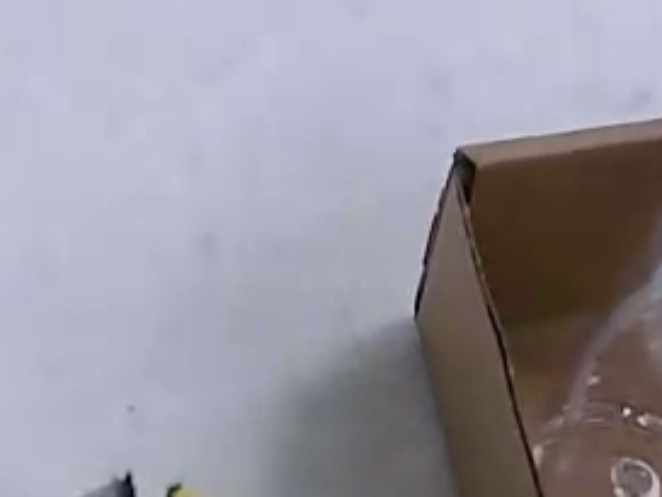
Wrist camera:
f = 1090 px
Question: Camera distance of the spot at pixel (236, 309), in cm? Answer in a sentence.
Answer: Measured from the camera, the spot at pixel (236, 309) is 21.6 centimeters away.

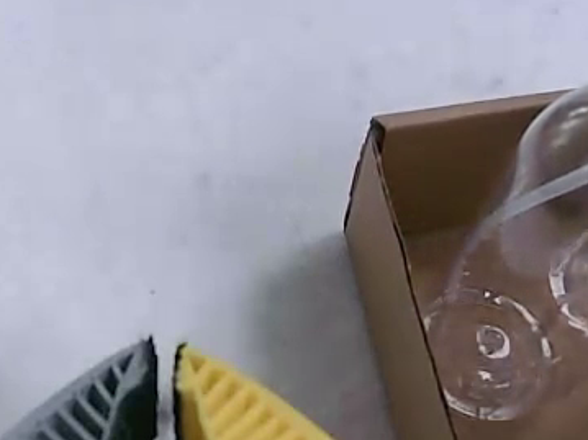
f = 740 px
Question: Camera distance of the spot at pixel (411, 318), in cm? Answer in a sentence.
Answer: Measured from the camera, the spot at pixel (411, 318) is 15.9 centimeters away.

